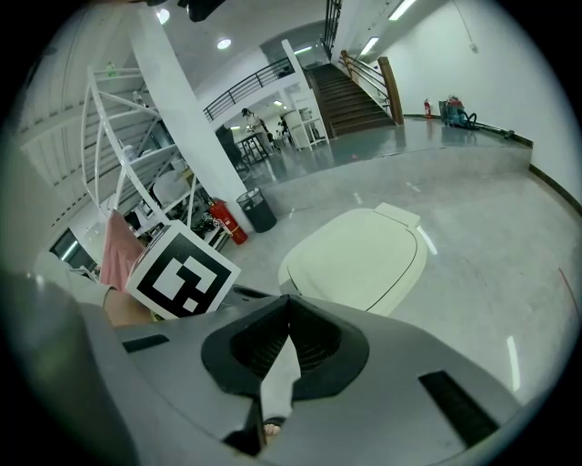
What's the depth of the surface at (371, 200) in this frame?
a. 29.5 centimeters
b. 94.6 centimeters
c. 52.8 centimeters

b

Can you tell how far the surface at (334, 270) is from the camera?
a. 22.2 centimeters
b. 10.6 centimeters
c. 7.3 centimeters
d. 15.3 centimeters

a

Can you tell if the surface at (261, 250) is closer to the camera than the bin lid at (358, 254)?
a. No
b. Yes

a

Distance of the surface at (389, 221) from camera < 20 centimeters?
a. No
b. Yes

a

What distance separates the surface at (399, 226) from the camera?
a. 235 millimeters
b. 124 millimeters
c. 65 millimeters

a

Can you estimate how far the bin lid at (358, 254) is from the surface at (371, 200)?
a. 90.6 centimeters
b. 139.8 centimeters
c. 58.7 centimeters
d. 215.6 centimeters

a

